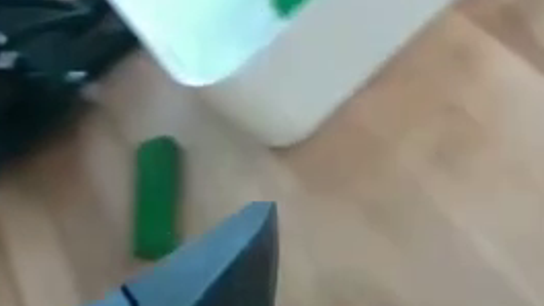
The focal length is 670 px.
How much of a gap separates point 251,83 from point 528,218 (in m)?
0.151

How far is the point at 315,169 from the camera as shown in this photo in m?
0.379

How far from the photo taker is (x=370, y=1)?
1.128 feet

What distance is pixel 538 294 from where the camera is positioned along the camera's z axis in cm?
28.6

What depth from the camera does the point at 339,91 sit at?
38.0 cm

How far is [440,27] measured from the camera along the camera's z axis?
1.259 feet

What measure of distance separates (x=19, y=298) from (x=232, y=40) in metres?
0.208

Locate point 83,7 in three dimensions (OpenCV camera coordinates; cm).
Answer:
(-13.8, -11.1, 52.2)

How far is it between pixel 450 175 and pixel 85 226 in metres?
0.236

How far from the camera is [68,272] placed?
1.417 ft

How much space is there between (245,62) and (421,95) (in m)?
0.106

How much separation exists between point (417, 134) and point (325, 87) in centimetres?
5.8

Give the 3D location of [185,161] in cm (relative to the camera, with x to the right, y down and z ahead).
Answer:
(-5.1, 0.4, 43.1)

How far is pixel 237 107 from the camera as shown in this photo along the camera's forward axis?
0.356m

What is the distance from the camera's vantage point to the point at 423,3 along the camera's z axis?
0.368 metres

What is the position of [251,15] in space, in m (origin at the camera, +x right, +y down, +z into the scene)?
(-0.012, -0.094, 0.456)

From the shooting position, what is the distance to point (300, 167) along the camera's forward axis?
15.14 inches
